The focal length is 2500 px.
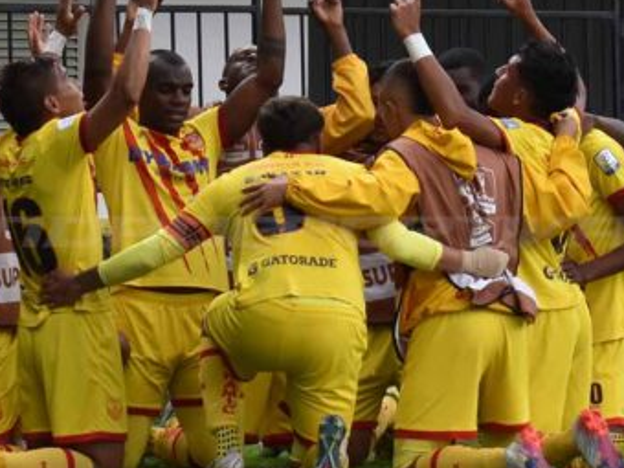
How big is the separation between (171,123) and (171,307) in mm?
700

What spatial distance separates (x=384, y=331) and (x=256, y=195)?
1.31m

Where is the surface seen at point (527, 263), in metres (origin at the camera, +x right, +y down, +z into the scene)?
(0.80, 0.11, 9.30)

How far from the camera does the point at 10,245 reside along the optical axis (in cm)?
959

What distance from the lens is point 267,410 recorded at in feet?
32.7

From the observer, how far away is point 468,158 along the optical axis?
29.8 feet

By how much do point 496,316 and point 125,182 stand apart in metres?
1.52

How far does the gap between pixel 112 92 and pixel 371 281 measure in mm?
1644

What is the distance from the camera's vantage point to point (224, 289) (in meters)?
9.68

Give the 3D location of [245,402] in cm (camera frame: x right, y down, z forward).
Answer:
(-26, 65, 965)

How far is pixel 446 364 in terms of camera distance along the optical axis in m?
8.97

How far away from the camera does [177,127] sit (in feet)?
31.4

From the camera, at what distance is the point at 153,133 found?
9.55 m

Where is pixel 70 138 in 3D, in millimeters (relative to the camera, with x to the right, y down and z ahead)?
(-870, -344, 8999)

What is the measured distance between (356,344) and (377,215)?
0.47 m

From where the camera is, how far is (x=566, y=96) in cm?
950

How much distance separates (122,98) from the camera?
8827 millimetres

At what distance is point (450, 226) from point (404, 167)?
283 mm
